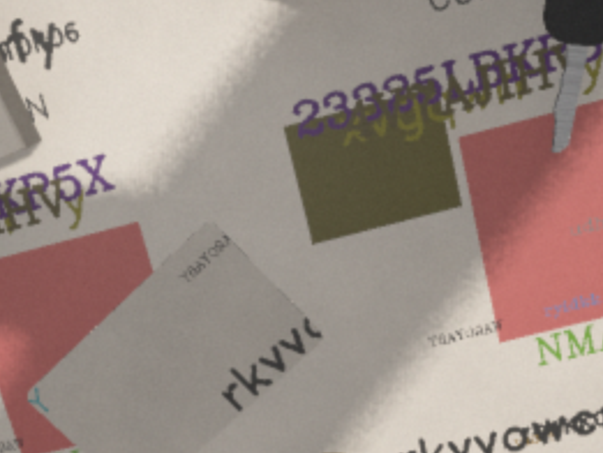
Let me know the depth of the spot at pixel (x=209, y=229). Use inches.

11.9 inches.

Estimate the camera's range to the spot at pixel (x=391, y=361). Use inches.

12.4 inches.

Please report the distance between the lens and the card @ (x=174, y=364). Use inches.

12.2 inches.

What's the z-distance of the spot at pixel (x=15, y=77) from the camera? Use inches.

11.4 inches.

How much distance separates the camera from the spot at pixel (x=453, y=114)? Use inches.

11.9 inches.

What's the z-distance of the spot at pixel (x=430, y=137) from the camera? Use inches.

11.9 inches.

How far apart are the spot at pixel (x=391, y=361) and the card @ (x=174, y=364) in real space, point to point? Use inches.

2.8 inches.

